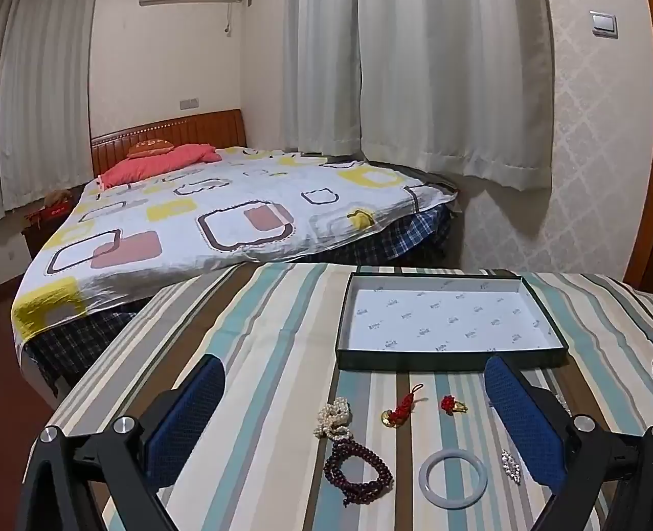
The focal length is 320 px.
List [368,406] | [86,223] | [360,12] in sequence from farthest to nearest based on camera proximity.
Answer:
[360,12] > [86,223] > [368,406]

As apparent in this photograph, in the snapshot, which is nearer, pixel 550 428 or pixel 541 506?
pixel 550 428

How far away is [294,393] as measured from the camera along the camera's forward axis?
36.6 cm

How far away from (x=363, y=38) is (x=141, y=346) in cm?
136.3

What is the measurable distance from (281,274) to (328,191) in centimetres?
49.9

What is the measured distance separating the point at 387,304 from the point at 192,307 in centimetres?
35.7

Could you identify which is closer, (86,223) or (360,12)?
(86,223)

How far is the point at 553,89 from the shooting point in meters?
0.682

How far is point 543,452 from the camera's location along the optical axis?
0.191ft

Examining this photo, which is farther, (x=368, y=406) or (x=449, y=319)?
(x=449, y=319)

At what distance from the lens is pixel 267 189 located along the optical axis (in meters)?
1.083

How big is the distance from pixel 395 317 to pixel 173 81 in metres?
2.753

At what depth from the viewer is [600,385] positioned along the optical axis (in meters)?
0.291

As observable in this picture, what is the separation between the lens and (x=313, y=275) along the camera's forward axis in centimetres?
63.4

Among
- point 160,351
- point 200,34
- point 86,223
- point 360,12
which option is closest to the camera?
point 160,351

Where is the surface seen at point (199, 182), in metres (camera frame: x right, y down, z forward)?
(-0.586, -0.375, 1.331)

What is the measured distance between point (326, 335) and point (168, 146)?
2.161m

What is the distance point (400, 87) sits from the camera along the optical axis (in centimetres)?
106.9

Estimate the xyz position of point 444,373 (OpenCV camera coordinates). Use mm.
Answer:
(153, 142, 375)

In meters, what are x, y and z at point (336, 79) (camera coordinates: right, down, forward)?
(0.028, -0.873, 1.300)

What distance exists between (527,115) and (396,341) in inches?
31.64

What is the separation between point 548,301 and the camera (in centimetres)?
48.0

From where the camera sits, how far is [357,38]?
3.929 ft
